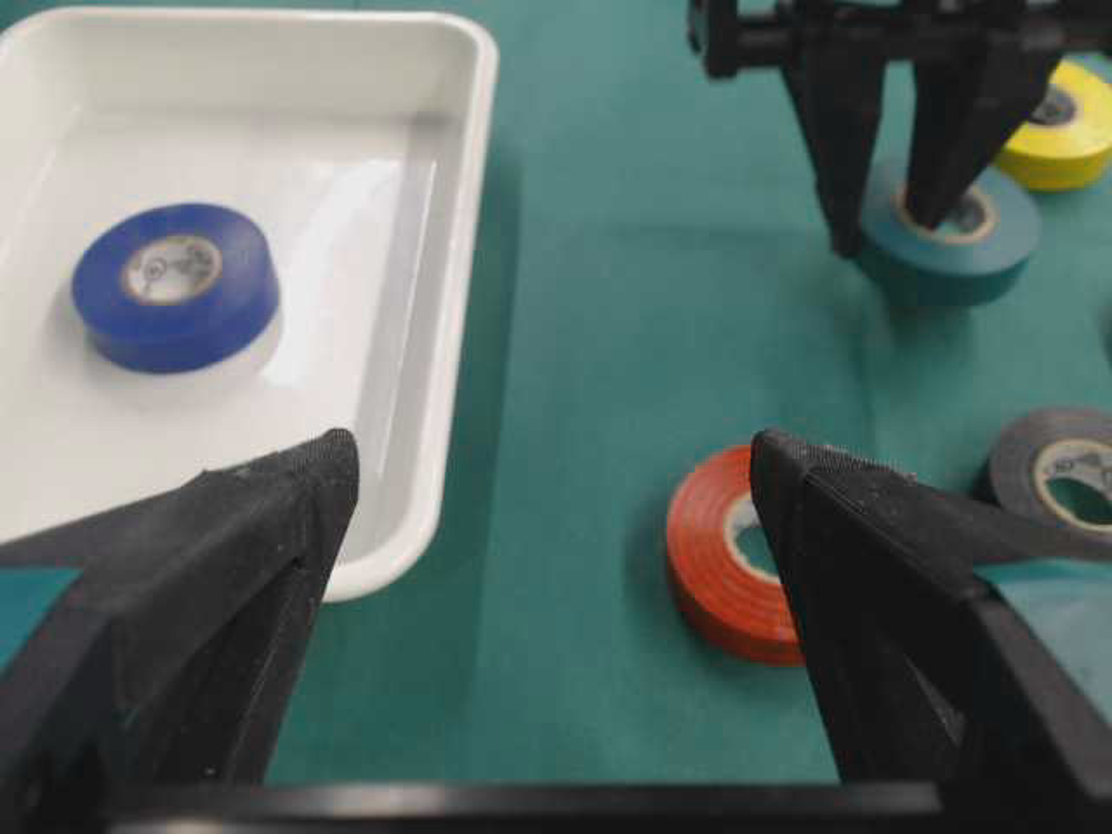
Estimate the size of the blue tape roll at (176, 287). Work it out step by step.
Actual size ≈ 7.2 cm
Edge pixels: (84, 319), (270, 257)
Size in pixels = sqrt((270 - 84)^2 + (319 - 257)^2) = 196 px
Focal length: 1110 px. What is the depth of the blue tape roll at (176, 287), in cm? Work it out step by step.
Distance = focal length * actual size / size in pixels = 1110 * 7.2 / 196 = 40.8 cm
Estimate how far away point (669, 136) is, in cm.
50.6
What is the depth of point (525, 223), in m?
0.47
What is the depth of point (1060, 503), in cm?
37.6
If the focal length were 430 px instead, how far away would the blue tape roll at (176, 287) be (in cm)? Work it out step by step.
Distance = focal length * actual size / size in pixels = 430 * 7.2 / 196 = 15.8 cm
